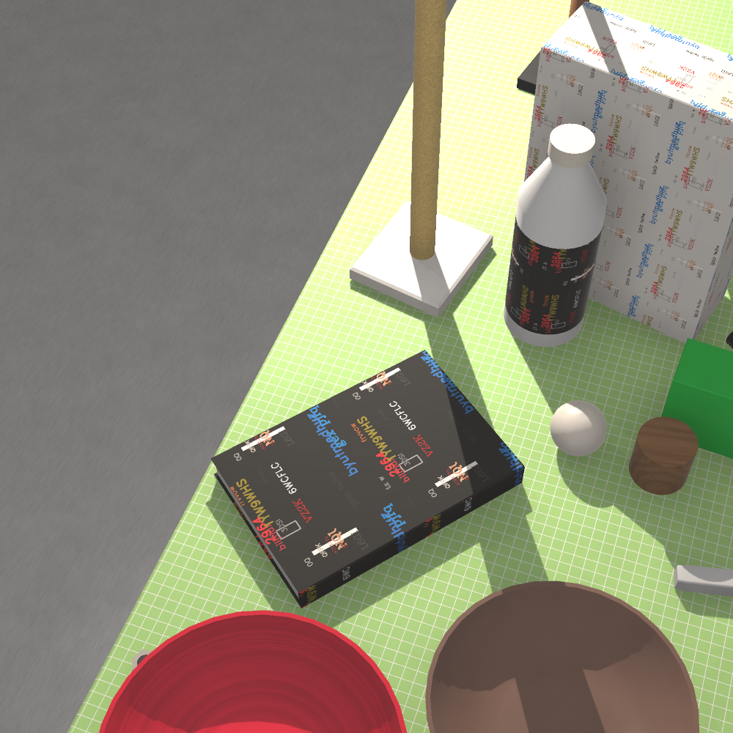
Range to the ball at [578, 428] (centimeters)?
80.6
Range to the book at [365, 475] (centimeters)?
80.3
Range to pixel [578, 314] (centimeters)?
88.0
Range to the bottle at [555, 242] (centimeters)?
80.8
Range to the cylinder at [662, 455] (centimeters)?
79.1
